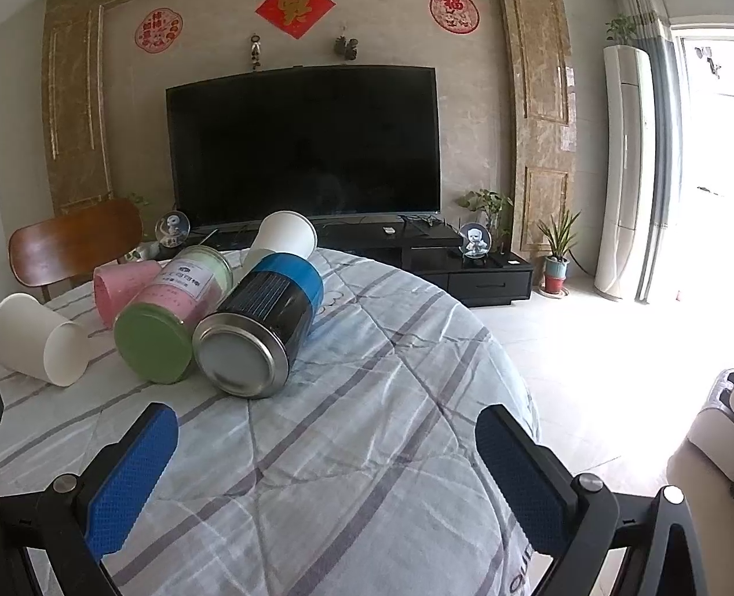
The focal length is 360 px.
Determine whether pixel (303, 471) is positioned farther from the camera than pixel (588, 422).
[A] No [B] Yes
A

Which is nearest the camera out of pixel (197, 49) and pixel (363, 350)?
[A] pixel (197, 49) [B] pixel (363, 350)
B

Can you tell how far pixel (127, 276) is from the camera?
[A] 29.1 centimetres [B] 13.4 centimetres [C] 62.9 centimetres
A

